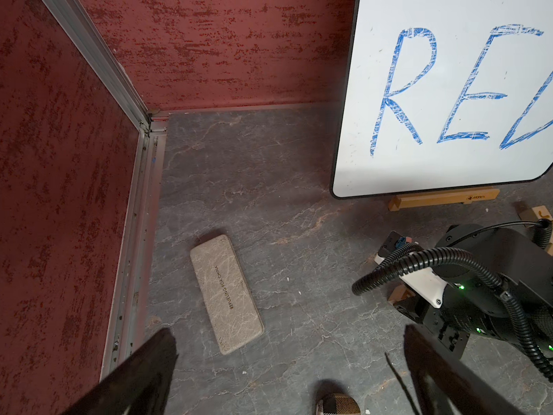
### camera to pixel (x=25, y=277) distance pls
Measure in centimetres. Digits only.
29.3

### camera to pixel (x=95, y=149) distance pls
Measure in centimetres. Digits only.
42.6

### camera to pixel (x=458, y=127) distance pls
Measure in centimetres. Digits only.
33.5

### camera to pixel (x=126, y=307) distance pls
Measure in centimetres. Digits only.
41.4

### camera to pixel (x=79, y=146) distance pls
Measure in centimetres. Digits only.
39.1

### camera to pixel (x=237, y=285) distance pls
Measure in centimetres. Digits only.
36.7

